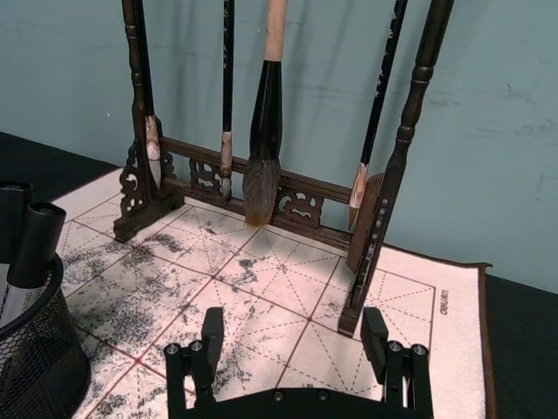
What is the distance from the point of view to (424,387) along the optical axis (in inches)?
4.74

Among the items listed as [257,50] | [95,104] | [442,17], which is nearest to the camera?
[442,17]

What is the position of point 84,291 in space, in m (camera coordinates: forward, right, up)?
(0.307, -0.173, -0.074)

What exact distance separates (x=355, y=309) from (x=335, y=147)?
184 millimetres

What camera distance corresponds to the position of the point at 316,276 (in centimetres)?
34.6

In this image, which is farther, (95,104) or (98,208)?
(95,104)

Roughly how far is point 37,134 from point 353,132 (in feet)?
1.730

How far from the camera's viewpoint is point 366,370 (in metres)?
0.260

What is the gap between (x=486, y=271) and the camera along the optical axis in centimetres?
38.2

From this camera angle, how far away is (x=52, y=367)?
200 mm

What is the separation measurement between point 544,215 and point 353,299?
0.219 metres

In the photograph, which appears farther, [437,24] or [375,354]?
[437,24]

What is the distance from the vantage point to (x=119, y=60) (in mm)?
451

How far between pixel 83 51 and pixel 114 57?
0.055m

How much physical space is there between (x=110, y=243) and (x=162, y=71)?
223mm

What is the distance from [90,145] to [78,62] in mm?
122

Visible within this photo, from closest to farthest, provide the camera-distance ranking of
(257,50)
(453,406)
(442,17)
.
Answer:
1. (442,17)
2. (453,406)
3. (257,50)

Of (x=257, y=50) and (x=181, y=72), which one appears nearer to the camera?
(x=257, y=50)

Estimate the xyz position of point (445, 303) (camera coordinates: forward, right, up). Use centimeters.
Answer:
(32.5, 16.0, -8.9)

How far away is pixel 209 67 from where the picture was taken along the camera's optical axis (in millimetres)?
405

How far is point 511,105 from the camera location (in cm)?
30.8

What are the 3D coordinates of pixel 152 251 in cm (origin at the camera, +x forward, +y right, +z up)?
(36.0, -13.1, -4.4)

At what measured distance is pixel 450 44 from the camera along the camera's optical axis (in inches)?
12.01
